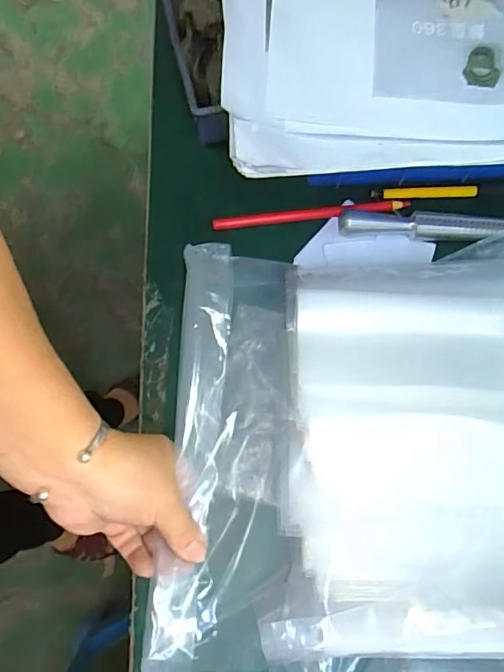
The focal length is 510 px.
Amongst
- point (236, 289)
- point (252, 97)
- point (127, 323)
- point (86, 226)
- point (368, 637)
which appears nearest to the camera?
point (368, 637)

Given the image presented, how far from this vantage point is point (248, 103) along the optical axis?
1.117 feet

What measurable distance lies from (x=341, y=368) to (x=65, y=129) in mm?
1237

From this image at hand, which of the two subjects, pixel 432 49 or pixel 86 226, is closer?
pixel 432 49

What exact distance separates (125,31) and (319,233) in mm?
1215

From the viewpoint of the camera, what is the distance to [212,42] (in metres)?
0.41

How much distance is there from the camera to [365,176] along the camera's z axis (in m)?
0.43

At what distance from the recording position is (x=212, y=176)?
1.470 feet

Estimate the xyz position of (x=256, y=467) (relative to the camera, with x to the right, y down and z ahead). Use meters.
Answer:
(0.004, 0.100, 0.389)

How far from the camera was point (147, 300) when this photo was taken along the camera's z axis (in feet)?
1.38

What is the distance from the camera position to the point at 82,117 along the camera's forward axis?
129.1 cm

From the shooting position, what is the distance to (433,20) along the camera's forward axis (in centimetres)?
36.0

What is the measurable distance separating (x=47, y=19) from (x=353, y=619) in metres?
1.61

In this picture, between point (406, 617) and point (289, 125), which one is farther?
point (289, 125)

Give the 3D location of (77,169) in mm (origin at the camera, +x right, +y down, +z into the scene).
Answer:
(-439, -418, 1291)

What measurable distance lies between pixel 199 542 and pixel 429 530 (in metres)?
0.15

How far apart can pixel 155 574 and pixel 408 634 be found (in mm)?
160

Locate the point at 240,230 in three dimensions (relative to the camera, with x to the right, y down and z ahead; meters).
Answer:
(-0.009, -0.089, 0.431)

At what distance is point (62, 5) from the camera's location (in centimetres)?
138.3

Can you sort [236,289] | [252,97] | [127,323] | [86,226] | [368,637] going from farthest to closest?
1. [86,226]
2. [127,323]
3. [236,289]
4. [252,97]
5. [368,637]

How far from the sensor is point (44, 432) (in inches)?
10.99

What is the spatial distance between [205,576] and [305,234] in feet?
0.90

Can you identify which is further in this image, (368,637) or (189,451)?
(189,451)
